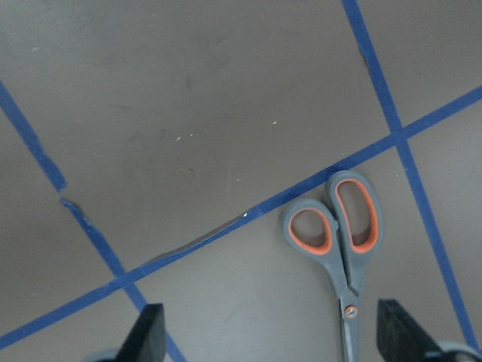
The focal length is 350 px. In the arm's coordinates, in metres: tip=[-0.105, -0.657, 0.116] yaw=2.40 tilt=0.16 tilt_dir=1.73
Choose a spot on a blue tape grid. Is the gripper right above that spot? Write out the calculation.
Blue tape grid: pixel (399, 136)
Where the gripper would land: (240, 227)
Gap right in the image ≈ 0.125 m
Gap up in the image ≈ 0.067 m
Image right, in the arm's axes = (cos(yaw), sin(yaw)) = (cos(2.40), sin(2.40)) = (-0.737, 0.675)
Image up, in the arm's axes = (-sin(yaw), cos(yaw)) = (-0.675, -0.737)
Move = gap right × image right + gap up × image up = 0.125 × (-0.737, 0.675) + 0.067 × (-0.675, -0.737) = (-0.137, 0.035) m
Goal = tip + move = (-0.105, -0.657) + (-0.137, 0.035) = (-0.242, -0.622) m
Length of the move = √((-0.137)² + 0.035²) = 0.141 m
Lined up (within 0.02 m)? 0.141 ≥ 0.02, so no
